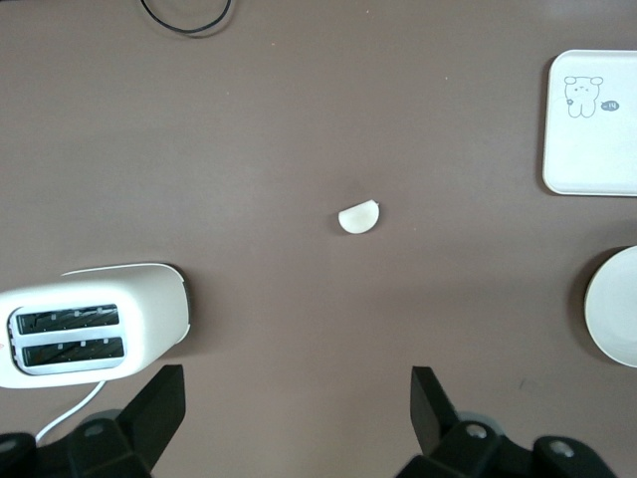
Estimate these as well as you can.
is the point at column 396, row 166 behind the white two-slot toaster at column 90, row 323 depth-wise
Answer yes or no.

Yes

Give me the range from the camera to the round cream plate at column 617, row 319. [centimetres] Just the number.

61.8

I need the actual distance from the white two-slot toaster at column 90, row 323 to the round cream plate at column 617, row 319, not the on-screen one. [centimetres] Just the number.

79.9

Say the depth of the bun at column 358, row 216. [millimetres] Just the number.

594

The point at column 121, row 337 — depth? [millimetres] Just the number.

483

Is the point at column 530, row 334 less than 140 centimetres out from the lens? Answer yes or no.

Yes

